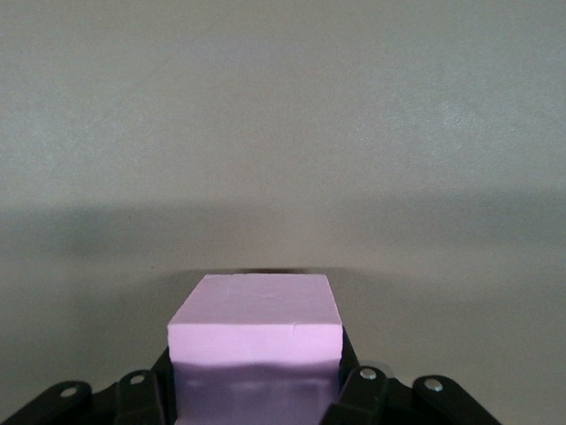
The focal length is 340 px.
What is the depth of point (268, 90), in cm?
19.3
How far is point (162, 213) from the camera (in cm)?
20.2
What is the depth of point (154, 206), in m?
0.201
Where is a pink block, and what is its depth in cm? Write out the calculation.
Position in the image: (256, 338)
Edges: (169, 349), (340, 349)
Size in pixels = 340 − 169 = 171 px
Real size ≈ 6.2 cm
Distance from the camera = focal length × real size ÷ size in pixels = 340 × 6.2 ÷ 171 = 12.3 cm
